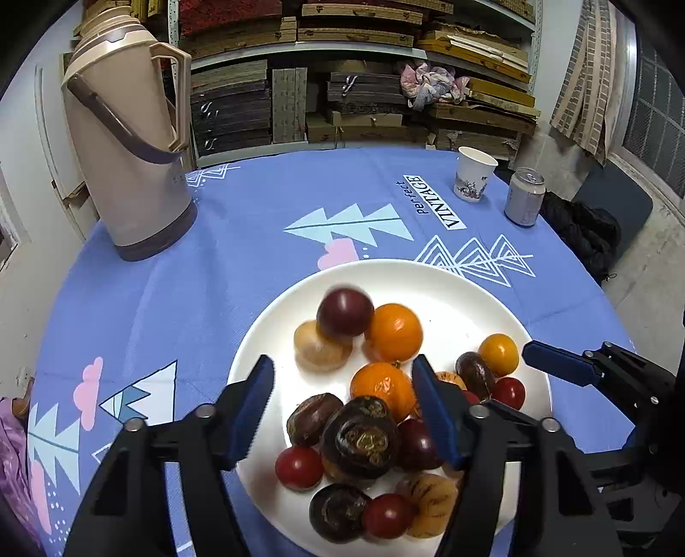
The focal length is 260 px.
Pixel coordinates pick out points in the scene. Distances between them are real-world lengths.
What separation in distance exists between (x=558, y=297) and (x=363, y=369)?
29.9cm

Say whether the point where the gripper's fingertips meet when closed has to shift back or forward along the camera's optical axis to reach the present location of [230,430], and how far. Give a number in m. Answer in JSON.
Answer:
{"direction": "back", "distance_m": 0.064}

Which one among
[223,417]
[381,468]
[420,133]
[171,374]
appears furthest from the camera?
[420,133]

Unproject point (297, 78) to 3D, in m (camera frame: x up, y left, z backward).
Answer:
(0.969, 0.209, -0.892)

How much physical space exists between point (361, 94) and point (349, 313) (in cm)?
123.4

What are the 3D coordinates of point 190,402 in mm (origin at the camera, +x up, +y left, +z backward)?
(-95, 132, -184)

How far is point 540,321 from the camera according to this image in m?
0.25

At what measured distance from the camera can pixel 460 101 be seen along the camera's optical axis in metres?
0.94

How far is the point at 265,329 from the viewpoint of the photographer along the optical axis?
0.20m

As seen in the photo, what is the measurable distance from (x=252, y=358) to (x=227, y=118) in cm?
125.1

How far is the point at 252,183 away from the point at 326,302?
1.128 feet

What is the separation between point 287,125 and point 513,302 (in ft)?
4.06

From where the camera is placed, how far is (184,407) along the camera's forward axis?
0.18m

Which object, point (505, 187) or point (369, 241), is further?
point (505, 187)

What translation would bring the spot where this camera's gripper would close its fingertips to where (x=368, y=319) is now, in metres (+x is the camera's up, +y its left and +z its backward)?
(0.016, -0.017, -0.048)

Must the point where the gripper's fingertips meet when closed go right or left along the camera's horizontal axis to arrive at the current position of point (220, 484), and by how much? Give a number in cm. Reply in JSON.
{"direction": "left", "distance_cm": 2.9}

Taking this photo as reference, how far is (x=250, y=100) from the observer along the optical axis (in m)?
0.92

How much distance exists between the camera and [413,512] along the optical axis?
0.349 feet

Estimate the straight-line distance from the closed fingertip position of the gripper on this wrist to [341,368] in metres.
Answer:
0.08

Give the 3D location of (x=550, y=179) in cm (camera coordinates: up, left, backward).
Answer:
(67.2, -123.8, -111.0)

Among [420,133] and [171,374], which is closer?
[171,374]

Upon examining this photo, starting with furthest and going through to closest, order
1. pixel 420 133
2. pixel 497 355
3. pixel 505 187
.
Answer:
pixel 420 133, pixel 505 187, pixel 497 355

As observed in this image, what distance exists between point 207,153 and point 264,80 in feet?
1.50

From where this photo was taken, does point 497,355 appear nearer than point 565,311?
Yes

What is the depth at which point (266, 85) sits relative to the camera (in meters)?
0.88

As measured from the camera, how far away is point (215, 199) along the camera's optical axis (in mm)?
385

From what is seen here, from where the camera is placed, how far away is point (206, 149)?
40.91 inches
